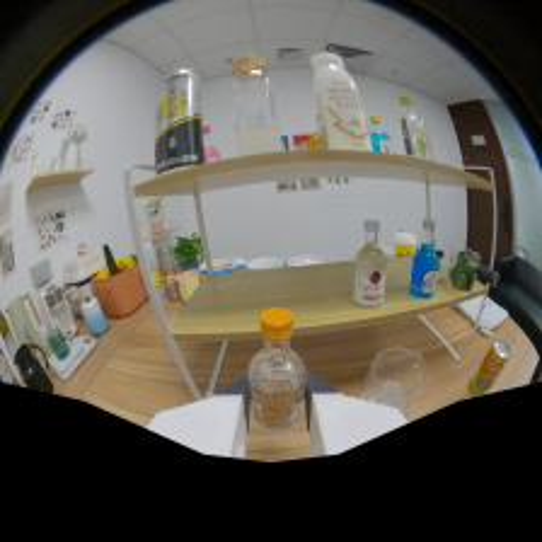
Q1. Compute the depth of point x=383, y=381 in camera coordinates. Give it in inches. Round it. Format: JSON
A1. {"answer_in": 8}

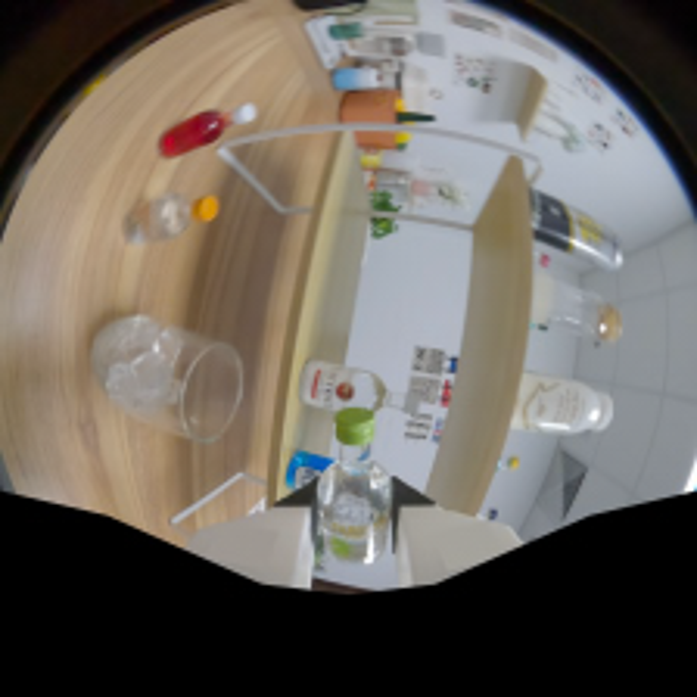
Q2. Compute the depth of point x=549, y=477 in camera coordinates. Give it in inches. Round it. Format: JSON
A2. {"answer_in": 67}

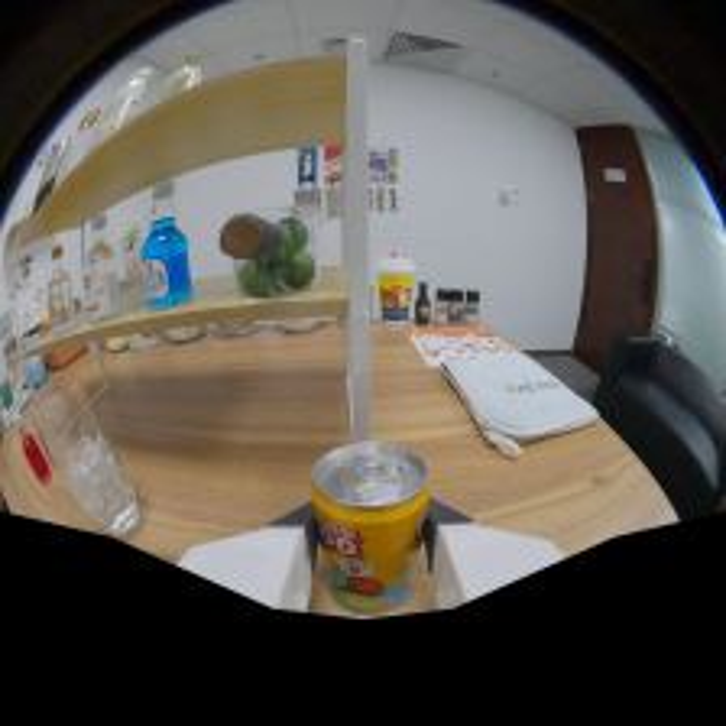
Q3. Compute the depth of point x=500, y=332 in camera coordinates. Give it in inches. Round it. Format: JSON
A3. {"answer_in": 87}

